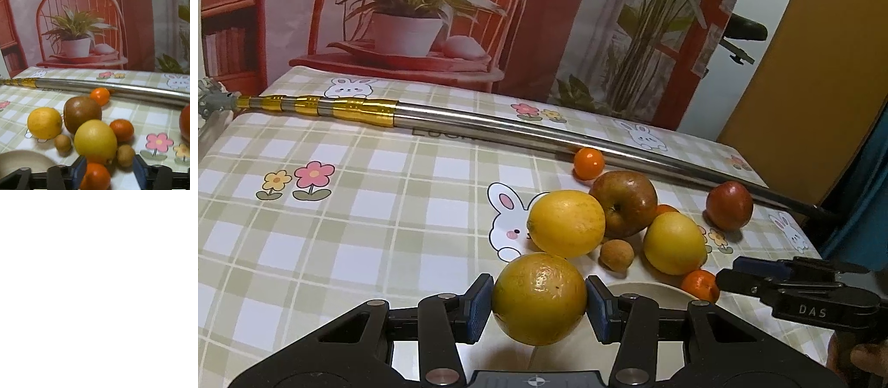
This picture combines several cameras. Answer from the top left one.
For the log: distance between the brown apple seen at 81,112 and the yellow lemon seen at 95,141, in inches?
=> Looks like 2.3 in.
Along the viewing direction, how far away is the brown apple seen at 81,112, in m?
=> That's 0.242 m.
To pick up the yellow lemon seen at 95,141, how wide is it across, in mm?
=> My estimate is 57 mm.
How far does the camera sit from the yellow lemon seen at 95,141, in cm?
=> 20.2 cm or so.
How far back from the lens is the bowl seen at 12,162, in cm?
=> Roughly 22.5 cm.
